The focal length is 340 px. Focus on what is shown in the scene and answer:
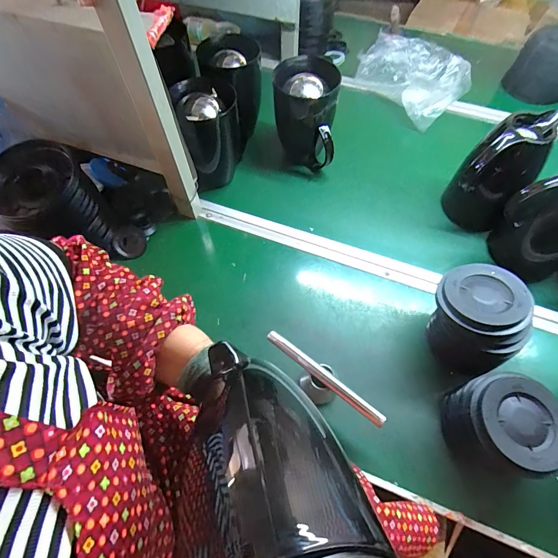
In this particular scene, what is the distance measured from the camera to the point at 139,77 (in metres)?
0.478

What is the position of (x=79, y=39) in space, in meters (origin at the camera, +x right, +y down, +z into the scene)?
(-0.276, -0.332, 0.466)

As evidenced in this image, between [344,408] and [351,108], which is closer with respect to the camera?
[344,408]

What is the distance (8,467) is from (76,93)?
624 mm

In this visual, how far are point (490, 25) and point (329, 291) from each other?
128.8 centimetres

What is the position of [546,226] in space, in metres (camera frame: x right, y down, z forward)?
(0.453, -0.088, 0.570)

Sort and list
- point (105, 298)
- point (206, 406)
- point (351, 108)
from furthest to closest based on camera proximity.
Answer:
point (351, 108), point (105, 298), point (206, 406)

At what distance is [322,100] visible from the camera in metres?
0.612

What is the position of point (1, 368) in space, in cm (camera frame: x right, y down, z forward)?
(-16.9, 5.5, 20.4)

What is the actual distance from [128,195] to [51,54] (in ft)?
0.821

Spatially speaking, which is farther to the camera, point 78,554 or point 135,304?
point 135,304

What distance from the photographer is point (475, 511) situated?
0.464 m

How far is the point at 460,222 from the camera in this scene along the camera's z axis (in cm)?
69.8

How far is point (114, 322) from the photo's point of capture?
35.0 cm

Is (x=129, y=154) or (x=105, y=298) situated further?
(x=129, y=154)

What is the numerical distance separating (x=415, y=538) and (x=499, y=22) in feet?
5.180

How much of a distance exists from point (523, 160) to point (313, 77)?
0.409m

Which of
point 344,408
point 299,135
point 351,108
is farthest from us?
point 351,108

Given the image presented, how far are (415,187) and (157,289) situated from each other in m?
0.627

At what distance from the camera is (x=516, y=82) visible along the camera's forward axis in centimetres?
91.8

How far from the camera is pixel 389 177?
2.522 ft

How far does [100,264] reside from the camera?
37.4 centimetres

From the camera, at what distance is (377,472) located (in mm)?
483
